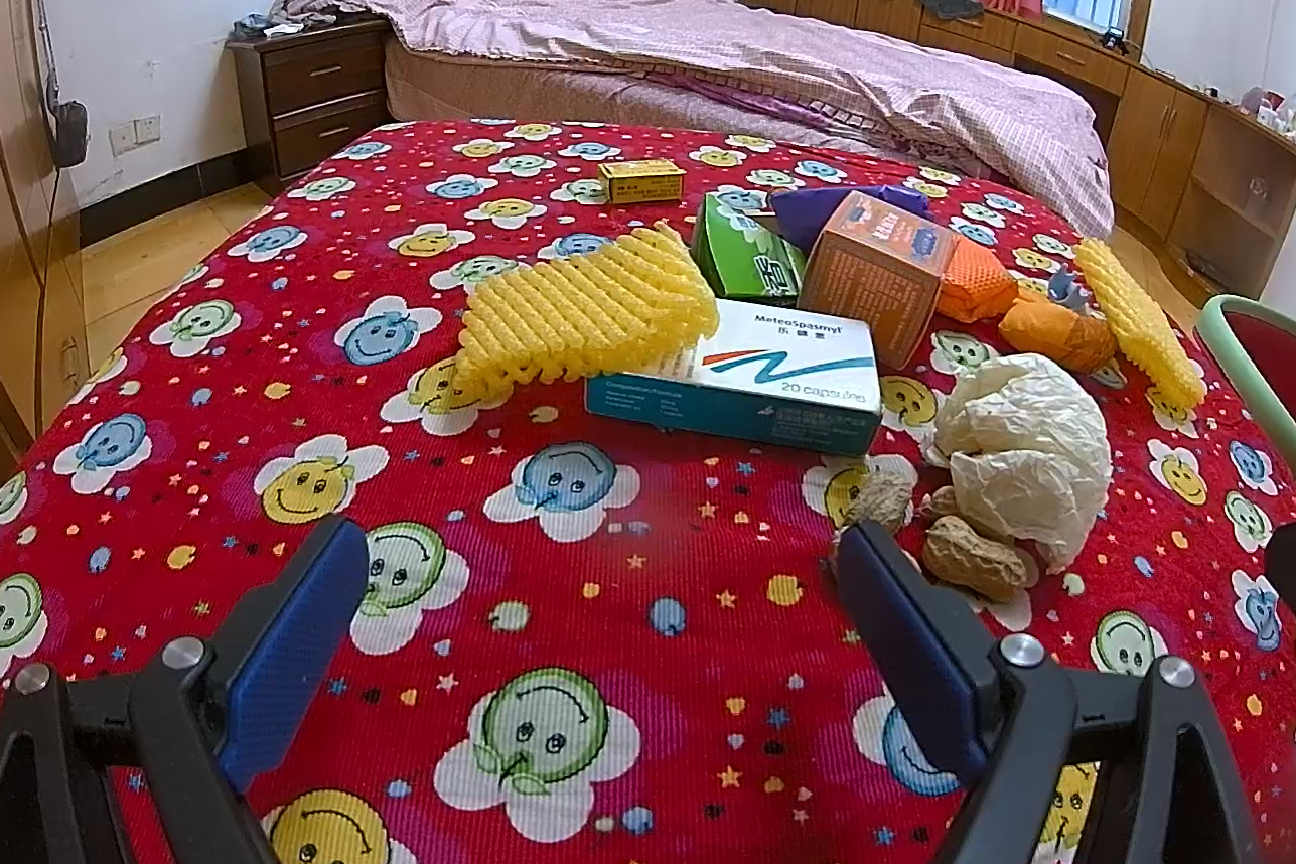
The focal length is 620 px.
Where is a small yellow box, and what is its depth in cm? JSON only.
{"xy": [639, 181], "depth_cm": 32.5}
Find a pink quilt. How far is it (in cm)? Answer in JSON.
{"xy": [715, 58], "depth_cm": 107.8}
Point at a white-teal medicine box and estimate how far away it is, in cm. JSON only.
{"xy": [755, 376], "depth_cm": 17.9}
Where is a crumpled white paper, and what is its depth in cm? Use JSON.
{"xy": [1022, 446], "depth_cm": 13.7}
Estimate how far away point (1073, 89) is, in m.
2.178
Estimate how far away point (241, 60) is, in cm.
150.3
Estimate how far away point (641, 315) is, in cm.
17.6
